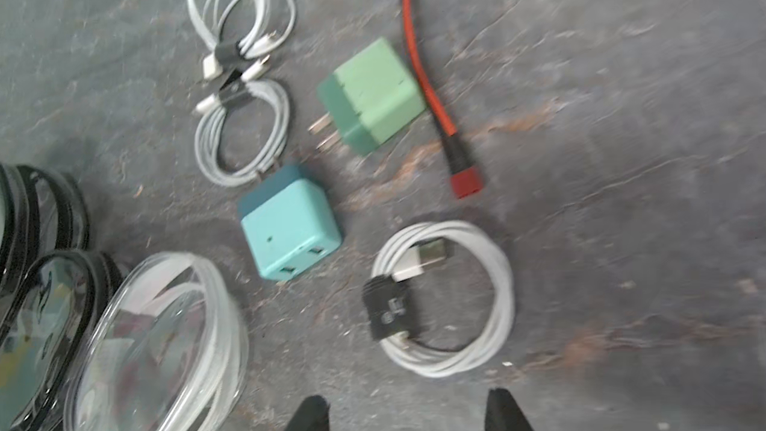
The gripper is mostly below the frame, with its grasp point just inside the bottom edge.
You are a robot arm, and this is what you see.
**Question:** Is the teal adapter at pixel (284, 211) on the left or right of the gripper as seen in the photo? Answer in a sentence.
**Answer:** Horizontally, the teal adapter at pixel (284, 211) is offset from the gripper to the left.

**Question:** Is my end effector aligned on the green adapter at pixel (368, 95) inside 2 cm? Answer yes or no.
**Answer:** no

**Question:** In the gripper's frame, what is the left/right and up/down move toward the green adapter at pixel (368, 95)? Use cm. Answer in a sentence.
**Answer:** In the end effector's frame, pointing the fingers straight at the green adapter at pixel (368, 95) calls for a shift of 1.8 cm to the left and 3.8 cm up.

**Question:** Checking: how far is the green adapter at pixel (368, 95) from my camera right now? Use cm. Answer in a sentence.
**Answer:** The green adapter at pixel (368, 95) lies at roughly 20.7 cm from the camera.

